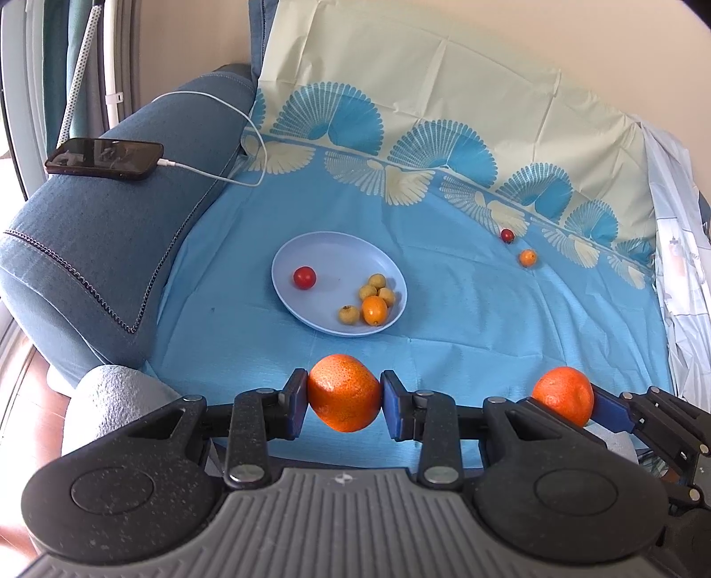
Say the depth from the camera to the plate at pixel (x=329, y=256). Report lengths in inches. 19.5
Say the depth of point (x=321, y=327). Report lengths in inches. 15.3
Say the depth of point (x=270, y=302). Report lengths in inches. 16.6
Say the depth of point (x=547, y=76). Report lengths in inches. 22.4
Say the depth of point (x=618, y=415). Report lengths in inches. 4.7
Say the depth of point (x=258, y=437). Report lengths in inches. 2.8
